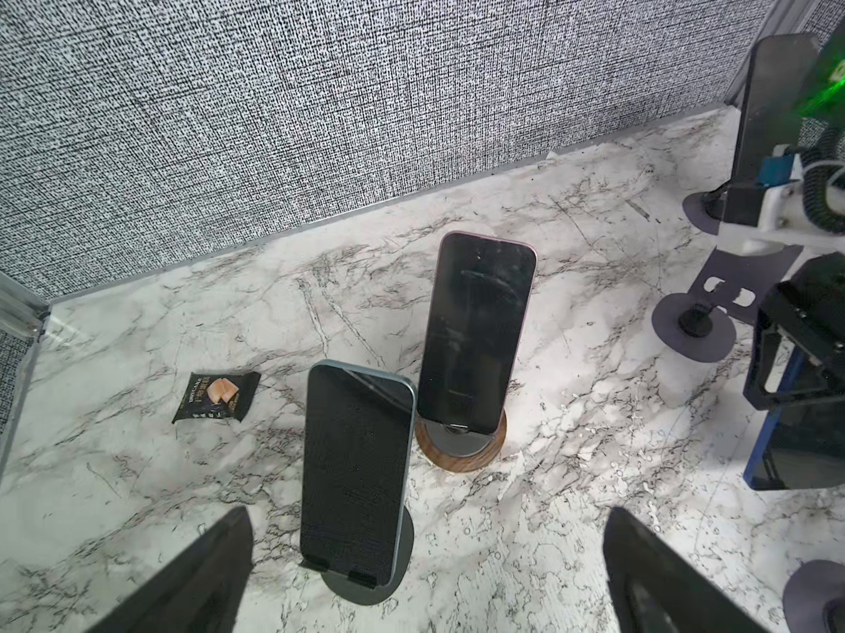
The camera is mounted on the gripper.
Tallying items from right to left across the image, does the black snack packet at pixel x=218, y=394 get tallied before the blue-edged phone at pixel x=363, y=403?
no
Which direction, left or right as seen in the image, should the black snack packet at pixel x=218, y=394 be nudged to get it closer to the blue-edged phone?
right
